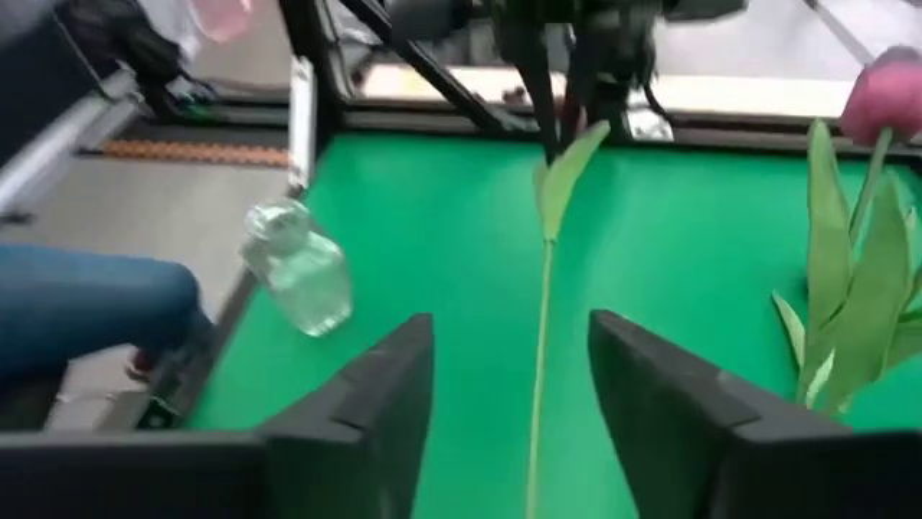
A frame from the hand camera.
To push the long green leaf at (558, 180) closer to the tulip at (882, 116), which way in the camera image should the gripper shove it, left or right?
Answer:
right
Suppose the picture is mirrored top-to-bottom. Is the long green leaf at (558, 180) then to the left or right of the tulip at (882, 116)?
Answer:
left
From the camera's view, is it false that the stem at (536, 444) is to the right of the gripper?
Answer:
no
If the camera may only move in a straight line, which of the tulip at (882, 116) or the stem at (536, 444) is the longer trip to bump?
Answer:
the stem
